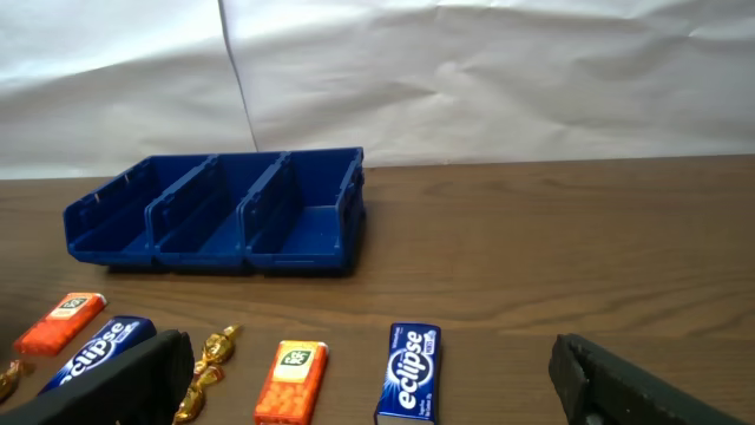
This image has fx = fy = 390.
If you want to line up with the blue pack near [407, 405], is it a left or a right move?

Right, as far as I can tell.

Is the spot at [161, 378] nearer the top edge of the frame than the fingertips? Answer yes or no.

No.

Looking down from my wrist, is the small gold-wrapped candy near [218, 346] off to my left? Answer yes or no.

Yes

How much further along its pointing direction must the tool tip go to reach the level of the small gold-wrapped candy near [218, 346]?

That'd be 0.15m.

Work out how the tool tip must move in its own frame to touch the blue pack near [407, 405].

You'd move 0.02m to the right, 0.14m down and 0.08m forward.

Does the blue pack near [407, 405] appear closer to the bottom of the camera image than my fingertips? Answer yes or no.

Yes.

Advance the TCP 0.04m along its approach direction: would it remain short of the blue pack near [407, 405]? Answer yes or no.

Yes

